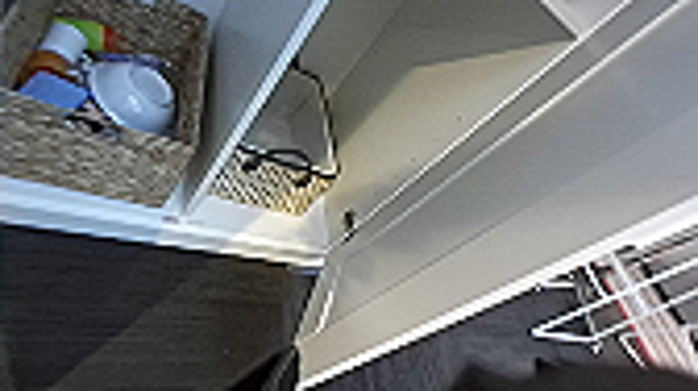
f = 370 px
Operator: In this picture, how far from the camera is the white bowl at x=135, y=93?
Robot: 763 millimeters
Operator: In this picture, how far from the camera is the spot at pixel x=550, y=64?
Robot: 601 millimeters
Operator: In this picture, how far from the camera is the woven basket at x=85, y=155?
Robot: 637 millimeters
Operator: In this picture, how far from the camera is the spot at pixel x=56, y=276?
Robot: 689 millimeters
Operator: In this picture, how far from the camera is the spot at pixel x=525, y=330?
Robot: 1542 millimeters
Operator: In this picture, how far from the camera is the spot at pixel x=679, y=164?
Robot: 317 millimeters
